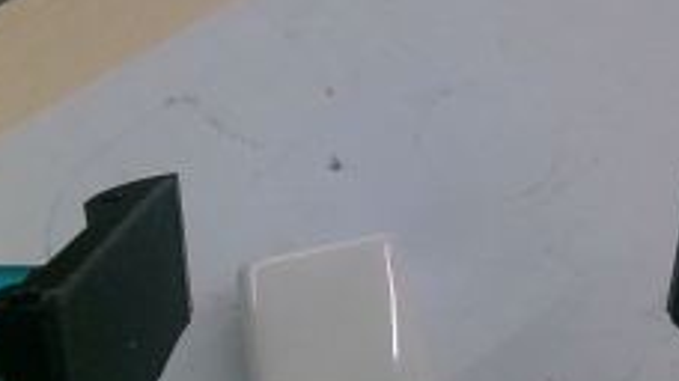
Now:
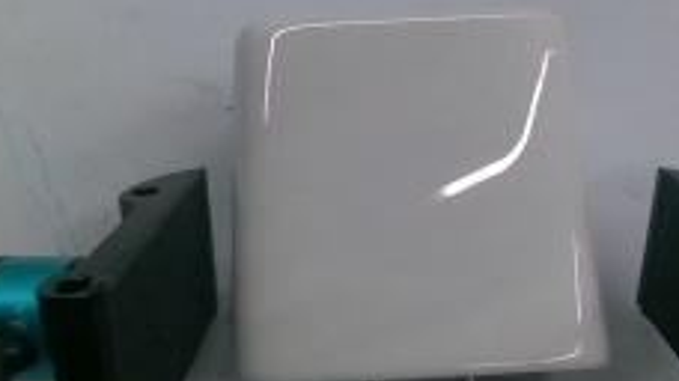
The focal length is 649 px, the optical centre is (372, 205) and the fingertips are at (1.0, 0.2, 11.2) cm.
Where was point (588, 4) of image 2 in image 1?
[424, 214]
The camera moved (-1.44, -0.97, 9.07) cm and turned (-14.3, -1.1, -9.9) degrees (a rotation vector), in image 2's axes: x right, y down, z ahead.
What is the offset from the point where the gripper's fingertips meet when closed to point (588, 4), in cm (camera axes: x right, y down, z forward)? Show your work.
Same point in image 1: (424, 214)
Lens distortion: small
With the camera's turn undone = (424, 214) rotated by (14.3, 1.1, 9.9) degrees = (450, 60)
Shift in x = 450 - 588 = -138 px
Pixels from centre = 450 - 372 = 78 px
Depth = (focal length * move right - pixels from centre * move ahead) / shift = (649 * (-1.44) - 78 * 9.07) / (-138) = (-934.56 - 707.46) / (-138) = -1642.02 / (-138) = 11.9 cm
Right of the camera = (x - centre x) * depth / focal length = (588 - 372) * 11.9 / 649 = 4.0 cm
Down from the camera = (y - centre y) * depth / focal length = (4 - 205) * 11.9 / 649 = -3.7 cm
From the fingertips = (right, down, depth) - fingertips = (4.0, -3.7, 11.9) - (1.0, 0.2, 11.2) = (3.0, -3.9, 0.7) cm
Would the fingertips close on that exact spot? no
